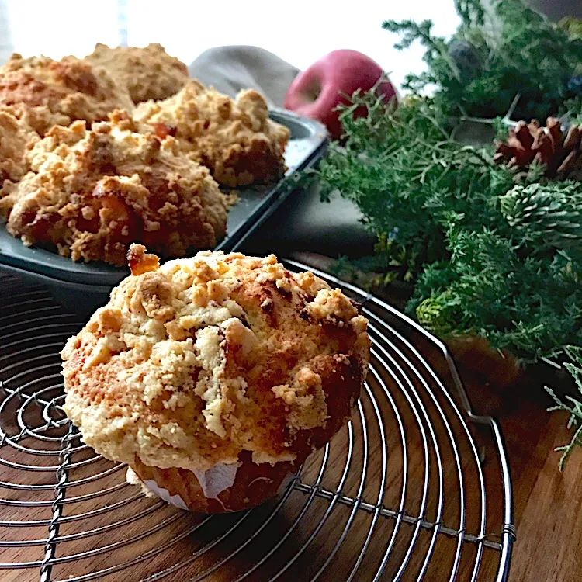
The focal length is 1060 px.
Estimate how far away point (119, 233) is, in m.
0.508
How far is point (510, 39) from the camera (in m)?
0.622
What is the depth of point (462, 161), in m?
0.555
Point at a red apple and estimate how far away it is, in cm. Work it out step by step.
Pixel: (332, 85)
Edge pixels: (285, 108), (381, 67)
Size in the image = √((381 - 285)² + (108 - 67)²) = 104 px
Real size ≈ 7.6 cm
Depth = focal length · real size / size in the image = 1060 · 7.6 / 104 = 77.5 cm
